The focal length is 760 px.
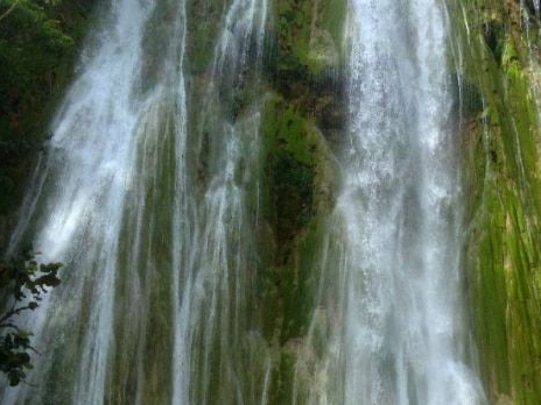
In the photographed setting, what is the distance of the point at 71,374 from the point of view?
11393 mm

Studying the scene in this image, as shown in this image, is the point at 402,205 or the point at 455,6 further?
the point at 455,6

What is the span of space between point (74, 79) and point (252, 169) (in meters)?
4.02

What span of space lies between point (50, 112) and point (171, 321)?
4.78m

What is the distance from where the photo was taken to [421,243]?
12.9 metres

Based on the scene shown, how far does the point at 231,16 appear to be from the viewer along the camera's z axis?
1606 cm

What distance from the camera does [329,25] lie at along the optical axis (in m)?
15.5

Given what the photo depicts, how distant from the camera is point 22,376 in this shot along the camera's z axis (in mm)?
10241

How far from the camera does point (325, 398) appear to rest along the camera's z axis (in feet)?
37.3

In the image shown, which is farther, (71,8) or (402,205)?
(71,8)

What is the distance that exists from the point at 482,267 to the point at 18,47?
27.2 feet

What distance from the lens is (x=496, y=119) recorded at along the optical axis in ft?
45.4

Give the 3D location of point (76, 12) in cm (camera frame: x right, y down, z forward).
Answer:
(-398, -397, 1617)

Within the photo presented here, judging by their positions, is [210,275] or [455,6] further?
[455,6]

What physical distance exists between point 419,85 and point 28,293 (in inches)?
307

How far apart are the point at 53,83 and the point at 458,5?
8.35 meters

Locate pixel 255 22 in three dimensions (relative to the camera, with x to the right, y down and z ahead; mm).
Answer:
(-308, -3759, 15775)

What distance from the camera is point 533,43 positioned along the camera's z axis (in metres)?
15.0

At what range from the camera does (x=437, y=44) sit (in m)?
15.1

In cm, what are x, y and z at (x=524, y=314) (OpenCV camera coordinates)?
(397, 178, 1169)

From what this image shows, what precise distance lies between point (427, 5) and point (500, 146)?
4.12m
